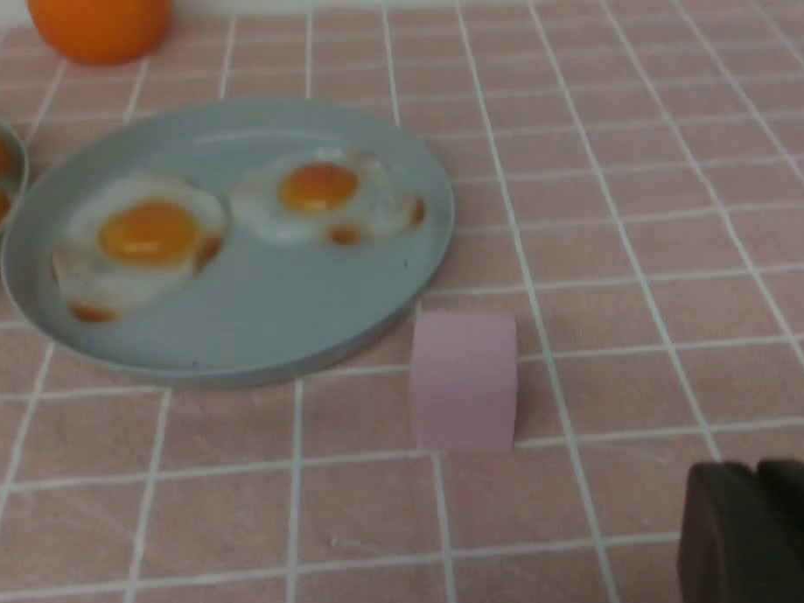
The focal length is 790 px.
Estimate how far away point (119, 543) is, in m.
0.251
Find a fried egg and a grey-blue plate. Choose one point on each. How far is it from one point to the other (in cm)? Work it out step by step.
Fried egg: pixel (146, 228), depth ~ 34.3 cm
Grey-blue plate: pixel (282, 307), depth ~ 31.8 cm
Gap in the image plane ~ 7.2 cm
Depth gap = 34.3 - 31.8 = 2.5 cm
Straight-line distance = sqrt(gap in the image plane**2 + depth gap**2) = sqrt(7.2**2 + 2.5**2) = 7.6 cm
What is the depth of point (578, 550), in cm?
24.6
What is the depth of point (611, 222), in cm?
36.0
